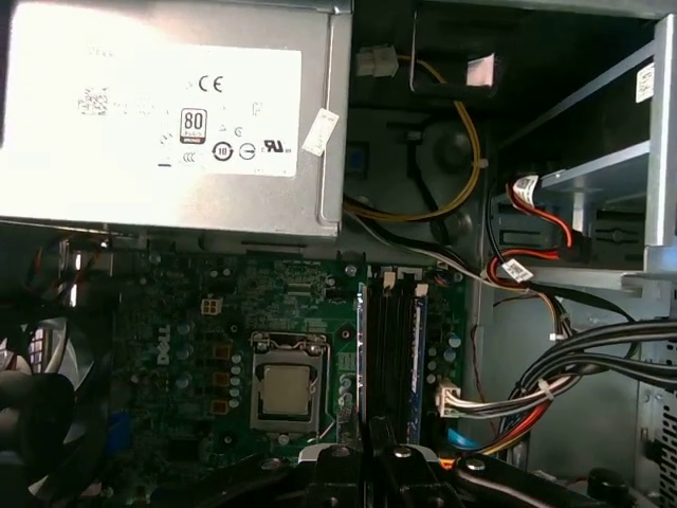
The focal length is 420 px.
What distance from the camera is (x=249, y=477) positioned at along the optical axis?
0.098 meters

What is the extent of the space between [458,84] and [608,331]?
158 millimetres

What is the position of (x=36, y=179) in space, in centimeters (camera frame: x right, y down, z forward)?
(-10.0, -2.7, 13.8)

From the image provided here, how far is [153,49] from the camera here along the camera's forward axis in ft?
0.457

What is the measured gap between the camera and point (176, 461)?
0.916ft

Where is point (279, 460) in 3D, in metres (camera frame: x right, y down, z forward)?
(-0.015, 0.051, 0.106)

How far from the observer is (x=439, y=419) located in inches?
10.55

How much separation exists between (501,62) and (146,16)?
0.401 feet

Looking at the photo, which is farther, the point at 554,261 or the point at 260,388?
the point at 260,388

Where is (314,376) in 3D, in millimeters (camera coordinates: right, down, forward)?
(-15, 76, 275)

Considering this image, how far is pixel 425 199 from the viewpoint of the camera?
0.961 ft

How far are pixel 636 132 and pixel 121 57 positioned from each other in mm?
188

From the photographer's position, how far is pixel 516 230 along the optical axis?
29.1 cm

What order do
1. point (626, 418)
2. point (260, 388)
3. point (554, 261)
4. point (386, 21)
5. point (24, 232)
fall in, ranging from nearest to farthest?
point (386, 21), point (24, 232), point (554, 261), point (260, 388), point (626, 418)

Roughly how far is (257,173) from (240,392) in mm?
185

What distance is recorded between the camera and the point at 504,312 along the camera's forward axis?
0.984ft

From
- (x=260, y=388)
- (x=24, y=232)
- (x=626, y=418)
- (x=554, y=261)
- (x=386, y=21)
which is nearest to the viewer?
(x=386, y=21)

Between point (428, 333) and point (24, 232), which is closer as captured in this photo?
point (24, 232)

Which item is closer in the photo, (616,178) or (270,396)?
(616,178)

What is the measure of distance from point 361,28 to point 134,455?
0.952 ft

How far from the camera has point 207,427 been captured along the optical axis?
27.9cm

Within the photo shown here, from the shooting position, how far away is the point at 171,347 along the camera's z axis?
0.917 ft

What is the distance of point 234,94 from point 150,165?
0.037 metres
